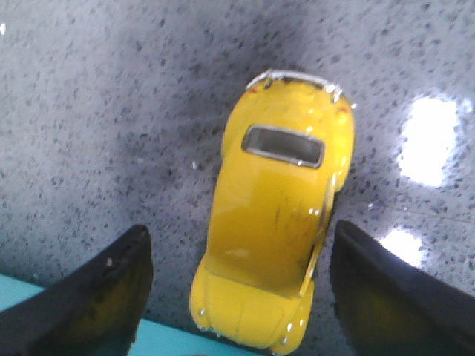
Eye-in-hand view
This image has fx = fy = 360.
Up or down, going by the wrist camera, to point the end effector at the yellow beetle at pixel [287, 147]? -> up
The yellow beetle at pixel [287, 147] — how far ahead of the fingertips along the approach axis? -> 0.2 inches
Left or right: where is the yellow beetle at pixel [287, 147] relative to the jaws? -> right
